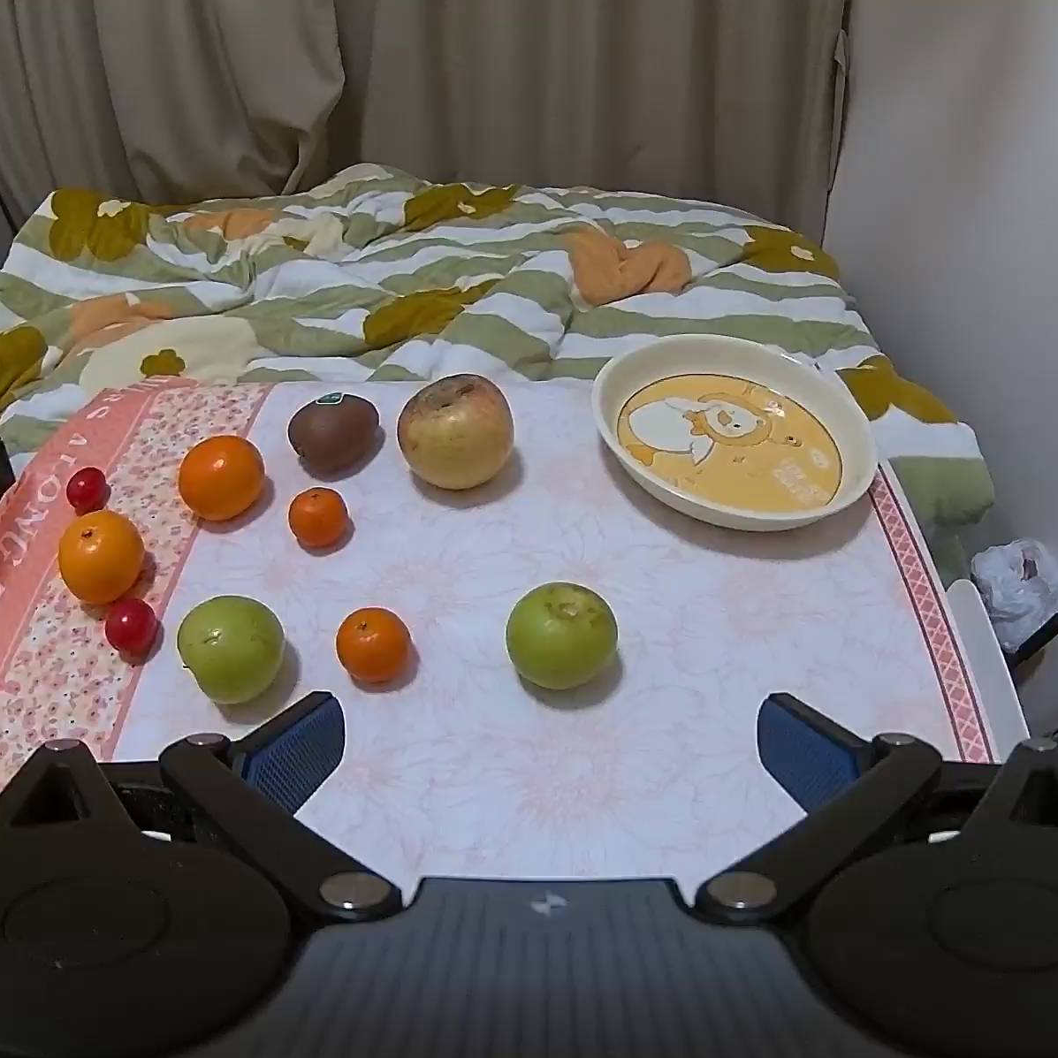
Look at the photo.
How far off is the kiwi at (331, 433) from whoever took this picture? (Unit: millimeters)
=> 409 mm
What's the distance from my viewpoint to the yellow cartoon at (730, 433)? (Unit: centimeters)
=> 45.8 cm
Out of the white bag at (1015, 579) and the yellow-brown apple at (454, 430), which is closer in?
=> the yellow-brown apple
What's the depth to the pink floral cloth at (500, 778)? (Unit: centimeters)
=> 29.6 cm
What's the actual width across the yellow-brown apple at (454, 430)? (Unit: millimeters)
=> 69 mm
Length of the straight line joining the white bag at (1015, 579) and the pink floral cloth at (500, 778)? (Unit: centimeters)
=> 77.6 cm
